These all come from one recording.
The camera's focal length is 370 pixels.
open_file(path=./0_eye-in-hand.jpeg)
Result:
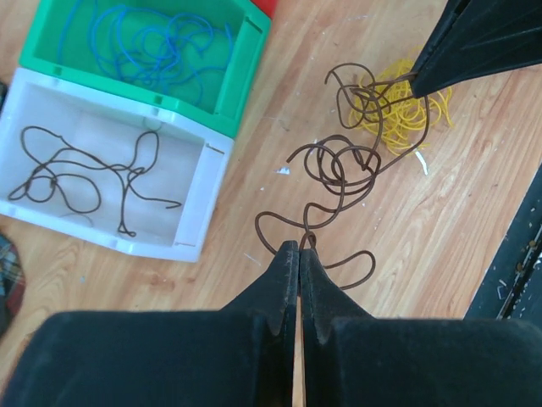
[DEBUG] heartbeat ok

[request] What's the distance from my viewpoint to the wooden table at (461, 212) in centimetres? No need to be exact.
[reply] 35
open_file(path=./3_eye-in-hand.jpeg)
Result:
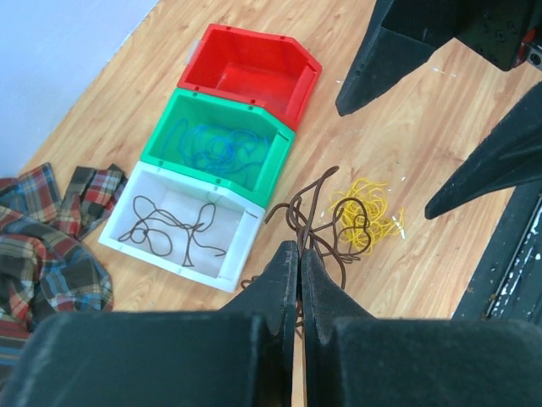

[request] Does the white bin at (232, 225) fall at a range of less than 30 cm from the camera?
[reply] no
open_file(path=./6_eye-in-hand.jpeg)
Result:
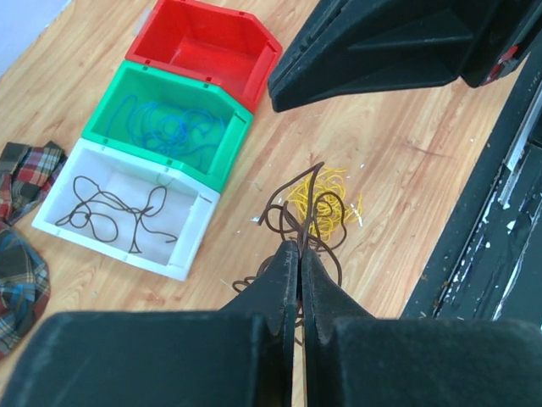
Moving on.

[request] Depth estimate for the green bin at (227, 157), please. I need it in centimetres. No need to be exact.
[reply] 50
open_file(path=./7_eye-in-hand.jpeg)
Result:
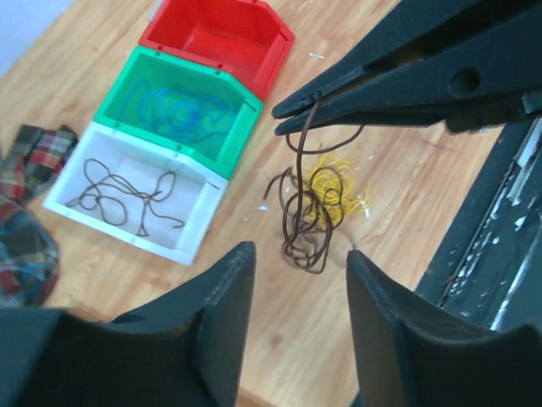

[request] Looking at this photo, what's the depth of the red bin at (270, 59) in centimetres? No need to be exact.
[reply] 52
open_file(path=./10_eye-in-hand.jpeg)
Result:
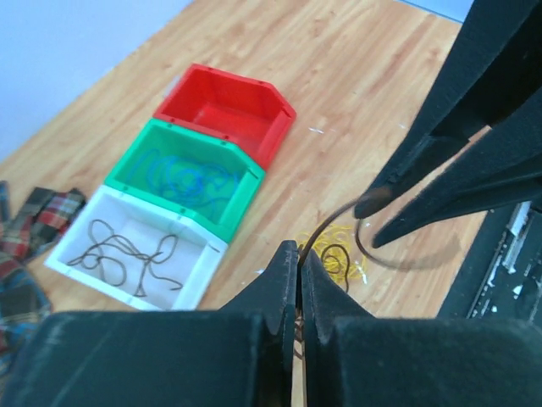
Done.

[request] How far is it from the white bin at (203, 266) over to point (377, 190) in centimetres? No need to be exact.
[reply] 37
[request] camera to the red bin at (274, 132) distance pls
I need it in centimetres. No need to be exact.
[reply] 56
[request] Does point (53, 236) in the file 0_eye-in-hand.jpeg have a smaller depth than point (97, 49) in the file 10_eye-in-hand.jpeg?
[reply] yes
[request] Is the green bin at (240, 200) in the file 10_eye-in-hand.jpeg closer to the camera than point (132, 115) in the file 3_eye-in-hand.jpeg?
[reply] yes
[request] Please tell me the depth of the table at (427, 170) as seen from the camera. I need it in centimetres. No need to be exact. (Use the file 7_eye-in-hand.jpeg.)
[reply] 49
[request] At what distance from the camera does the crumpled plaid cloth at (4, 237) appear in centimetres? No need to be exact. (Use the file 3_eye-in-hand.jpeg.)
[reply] 56
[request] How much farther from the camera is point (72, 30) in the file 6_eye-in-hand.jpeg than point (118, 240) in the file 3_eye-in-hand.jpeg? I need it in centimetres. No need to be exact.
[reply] 13
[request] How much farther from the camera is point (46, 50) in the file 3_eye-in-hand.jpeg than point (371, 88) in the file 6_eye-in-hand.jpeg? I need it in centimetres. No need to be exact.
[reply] 45
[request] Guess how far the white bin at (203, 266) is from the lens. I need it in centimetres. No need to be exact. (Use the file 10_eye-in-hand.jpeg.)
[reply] 48
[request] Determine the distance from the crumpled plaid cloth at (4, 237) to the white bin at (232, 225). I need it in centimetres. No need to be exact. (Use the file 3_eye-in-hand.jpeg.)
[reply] 33
